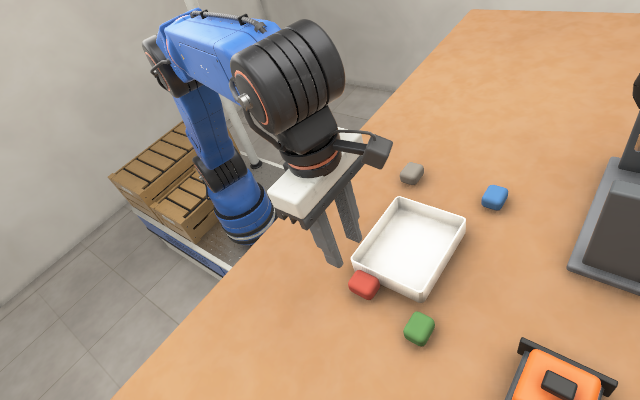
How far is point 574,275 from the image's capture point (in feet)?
1.862

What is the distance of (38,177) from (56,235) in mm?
335

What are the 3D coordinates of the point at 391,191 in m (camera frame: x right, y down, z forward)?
(0.141, -0.017, 0.771)

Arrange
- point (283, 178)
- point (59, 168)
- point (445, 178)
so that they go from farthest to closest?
point (59, 168)
point (445, 178)
point (283, 178)

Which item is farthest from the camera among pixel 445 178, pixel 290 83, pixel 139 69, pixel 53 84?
pixel 139 69

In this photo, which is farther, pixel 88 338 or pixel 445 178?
pixel 88 338

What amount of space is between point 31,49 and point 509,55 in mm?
1968

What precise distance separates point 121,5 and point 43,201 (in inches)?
42.30

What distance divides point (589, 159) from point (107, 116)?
218.2cm

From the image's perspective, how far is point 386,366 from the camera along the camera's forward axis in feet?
1.781

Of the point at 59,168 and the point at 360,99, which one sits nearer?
the point at 59,168

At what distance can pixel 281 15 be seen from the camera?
2.625 m

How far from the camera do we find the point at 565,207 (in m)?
0.650

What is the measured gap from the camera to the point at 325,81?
363 millimetres

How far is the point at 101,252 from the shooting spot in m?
2.086

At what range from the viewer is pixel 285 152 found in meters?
0.423

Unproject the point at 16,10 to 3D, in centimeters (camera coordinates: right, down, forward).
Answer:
(-130.8, -81.6, 168.6)

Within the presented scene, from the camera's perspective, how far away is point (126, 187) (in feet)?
5.362

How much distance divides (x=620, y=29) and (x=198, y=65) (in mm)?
1030

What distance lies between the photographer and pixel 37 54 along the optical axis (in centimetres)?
178.9

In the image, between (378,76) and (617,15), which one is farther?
(378,76)

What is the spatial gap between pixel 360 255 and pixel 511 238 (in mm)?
245

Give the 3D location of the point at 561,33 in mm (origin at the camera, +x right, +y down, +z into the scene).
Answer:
(626, -431, 1014)
